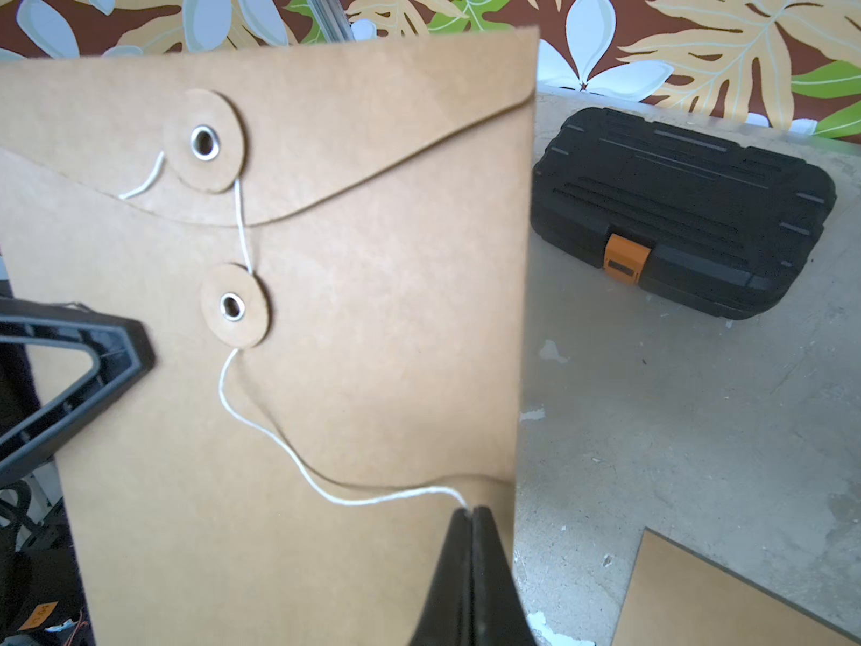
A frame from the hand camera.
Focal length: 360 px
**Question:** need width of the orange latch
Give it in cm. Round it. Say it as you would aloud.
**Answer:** four centimetres

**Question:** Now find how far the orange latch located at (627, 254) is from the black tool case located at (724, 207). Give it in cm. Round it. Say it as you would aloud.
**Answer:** nine centimetres

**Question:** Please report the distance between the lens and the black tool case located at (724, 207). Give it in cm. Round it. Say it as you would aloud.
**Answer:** thirty-two centimetres

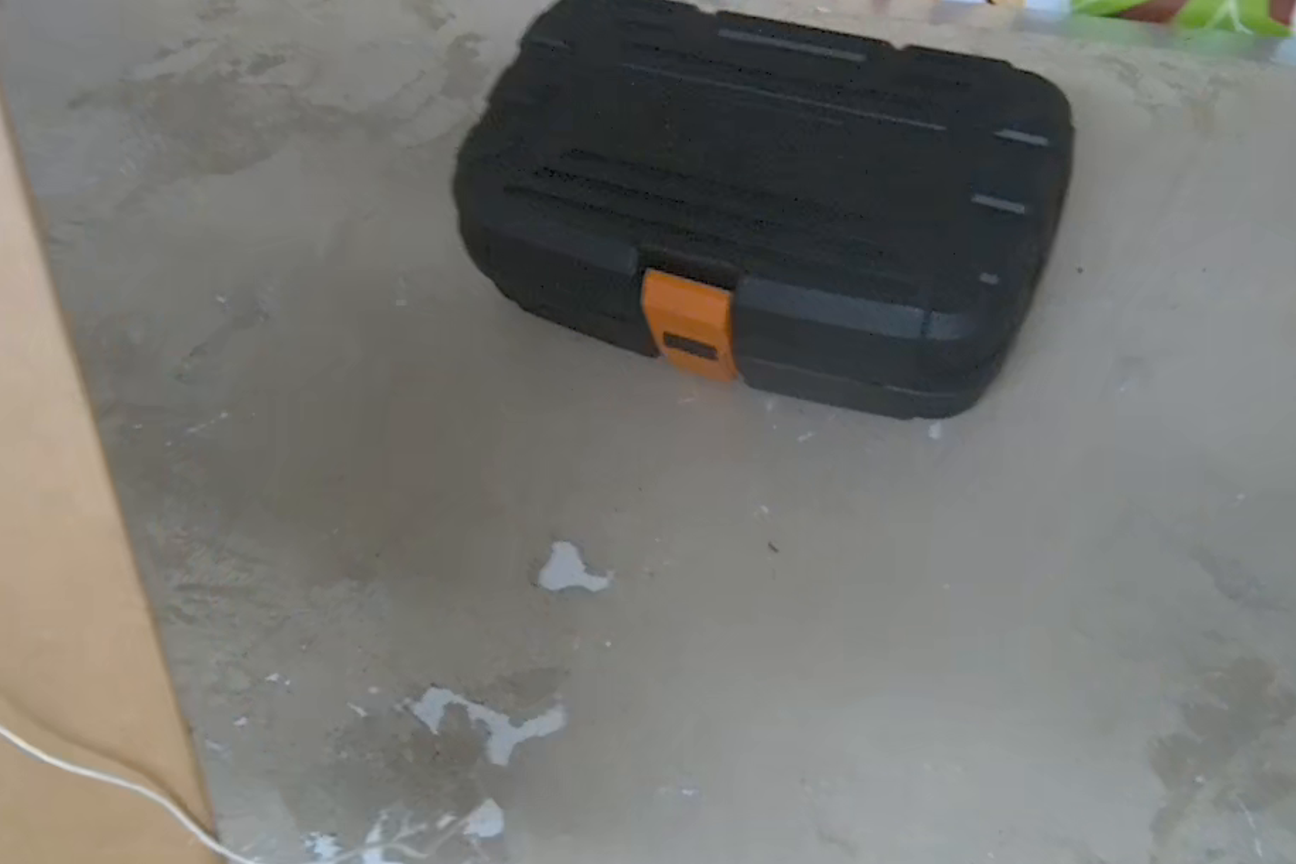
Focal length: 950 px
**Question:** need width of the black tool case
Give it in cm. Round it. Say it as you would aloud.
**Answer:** fifteen centimetres

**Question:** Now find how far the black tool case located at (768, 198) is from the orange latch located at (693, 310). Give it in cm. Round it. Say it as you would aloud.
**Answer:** five centimetres

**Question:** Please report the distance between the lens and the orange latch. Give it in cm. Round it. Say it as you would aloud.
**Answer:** thirty-eight centimetres

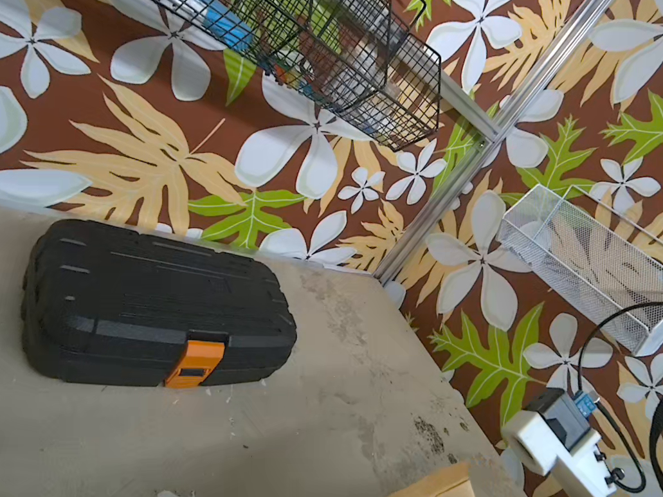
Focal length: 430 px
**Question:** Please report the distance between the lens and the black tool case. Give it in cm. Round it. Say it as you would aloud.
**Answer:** thirty-seven centimetres

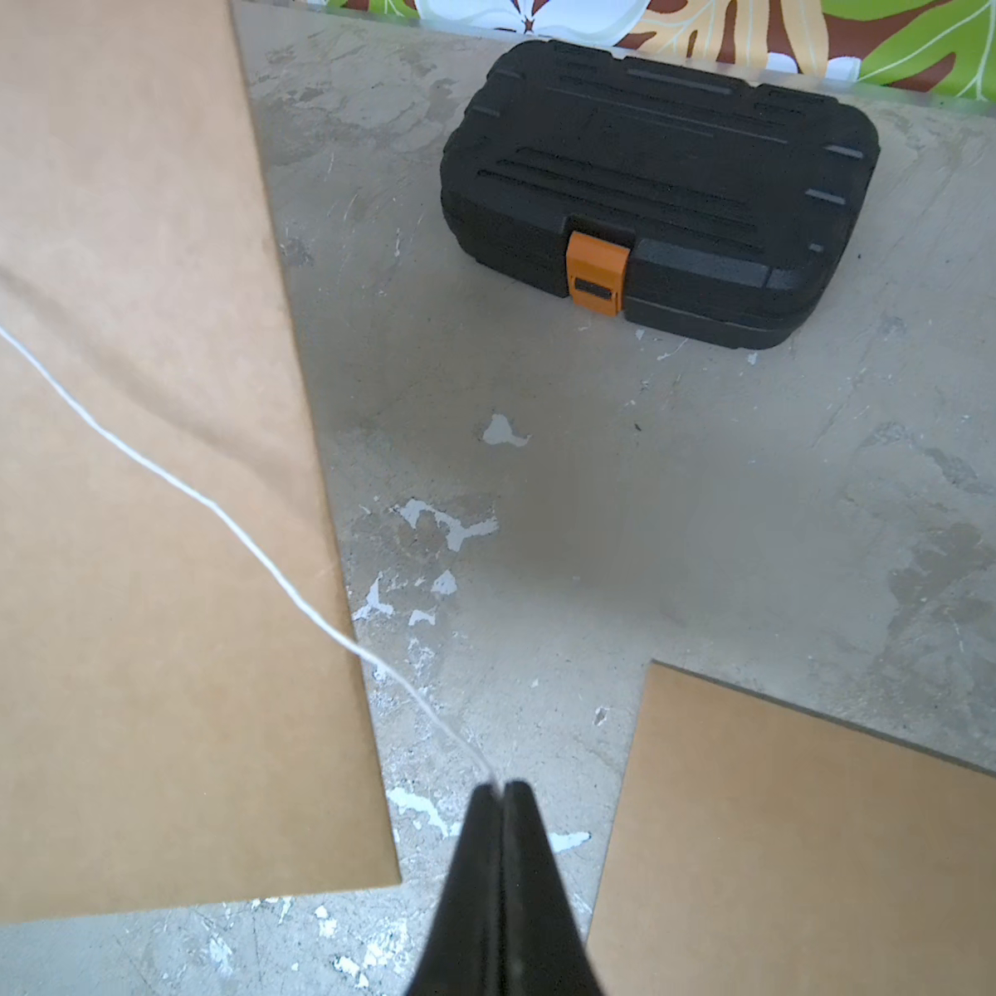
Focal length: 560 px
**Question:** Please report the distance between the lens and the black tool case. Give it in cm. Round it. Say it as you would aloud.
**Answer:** thirty-three centimetres

